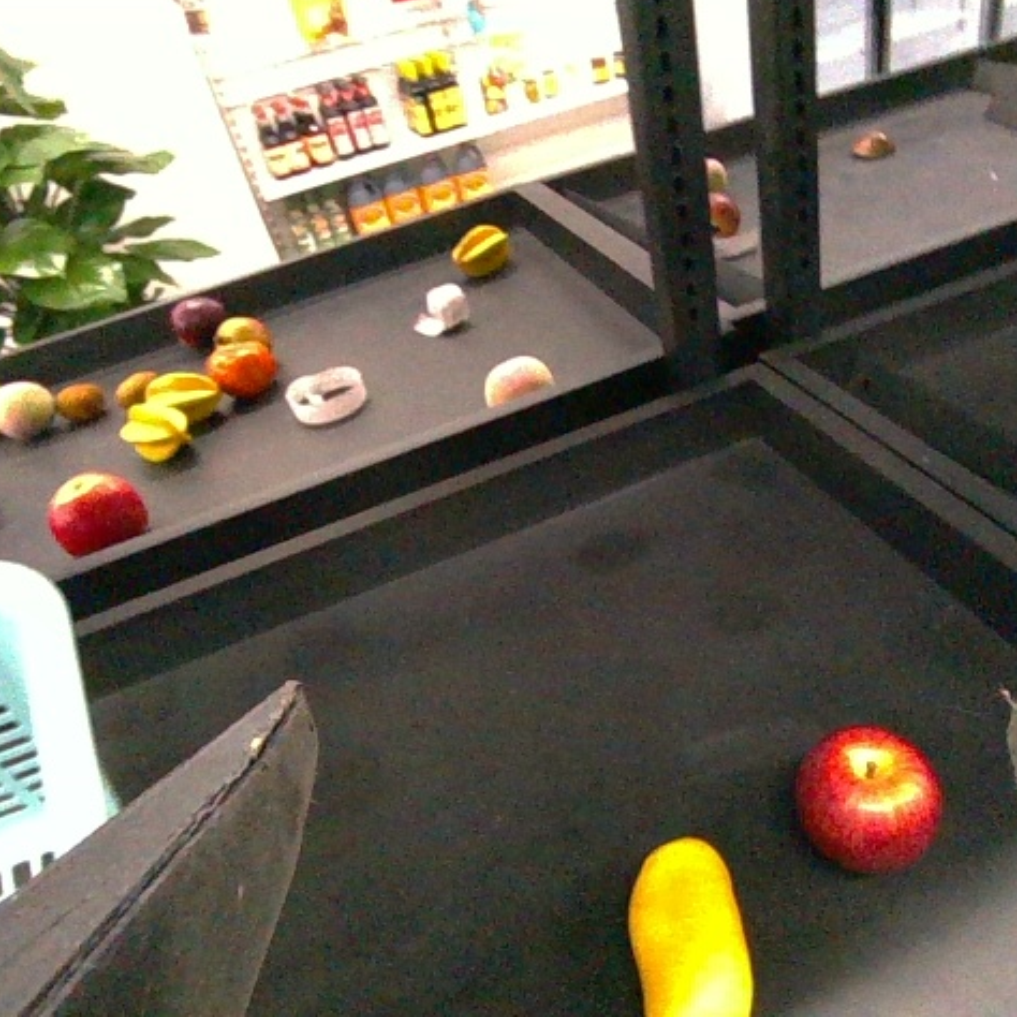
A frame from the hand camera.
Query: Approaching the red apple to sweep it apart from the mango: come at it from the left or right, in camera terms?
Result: Left.
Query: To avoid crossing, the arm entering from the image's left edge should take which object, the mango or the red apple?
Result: The mango.
